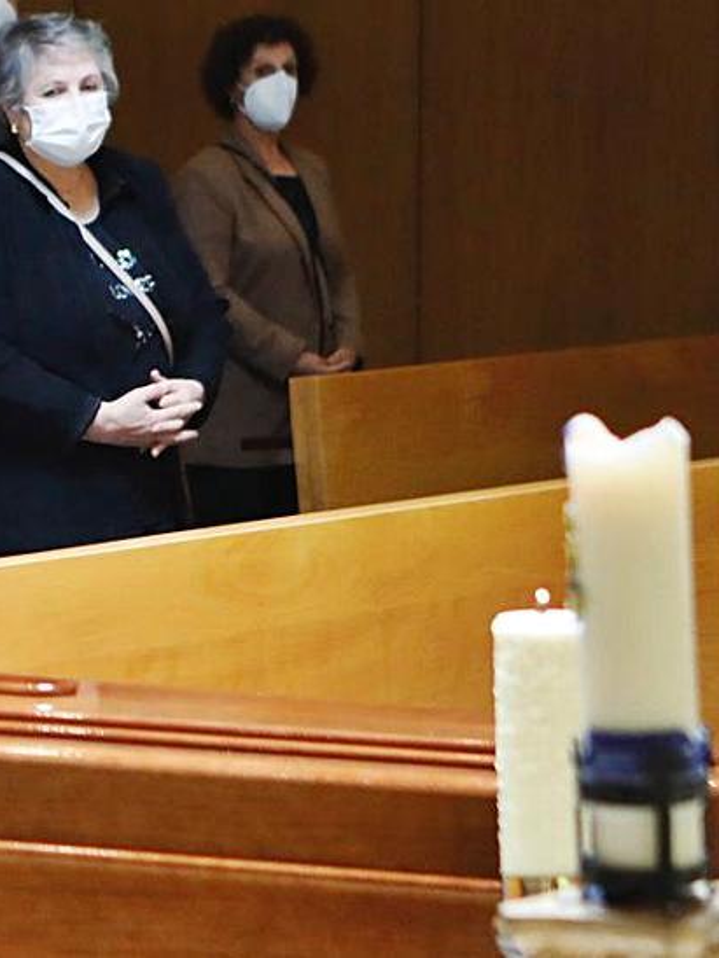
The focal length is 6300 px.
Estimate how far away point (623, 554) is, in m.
2.305
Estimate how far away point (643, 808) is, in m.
2.338
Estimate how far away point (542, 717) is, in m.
2.639
